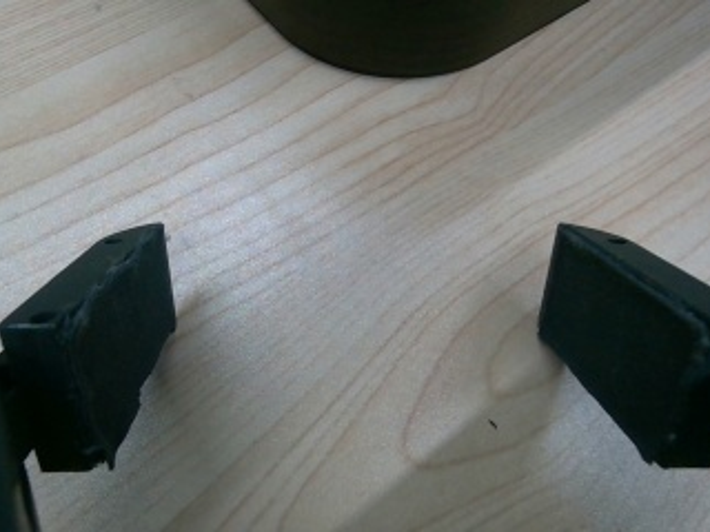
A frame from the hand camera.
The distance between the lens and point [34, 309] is 6 centimetres.
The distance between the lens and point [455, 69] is 13 centimetres.
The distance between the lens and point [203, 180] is 11 centimetres.
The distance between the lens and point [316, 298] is 10 centimetres.
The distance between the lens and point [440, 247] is 11 centimetres.
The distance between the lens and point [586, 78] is 14 centimetres.
